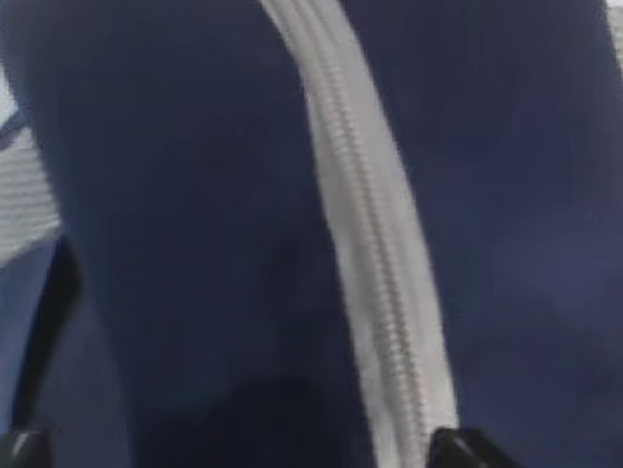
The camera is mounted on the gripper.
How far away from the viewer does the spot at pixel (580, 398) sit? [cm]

15.4 centimetres

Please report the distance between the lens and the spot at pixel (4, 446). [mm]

104 millimetres

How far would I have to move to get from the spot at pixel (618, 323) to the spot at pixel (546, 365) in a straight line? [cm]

1.7 centimetres

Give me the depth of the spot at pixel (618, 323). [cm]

15.9 centimetres

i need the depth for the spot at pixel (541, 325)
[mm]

152 millimetres

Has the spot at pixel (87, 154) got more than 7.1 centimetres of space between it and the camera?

yes

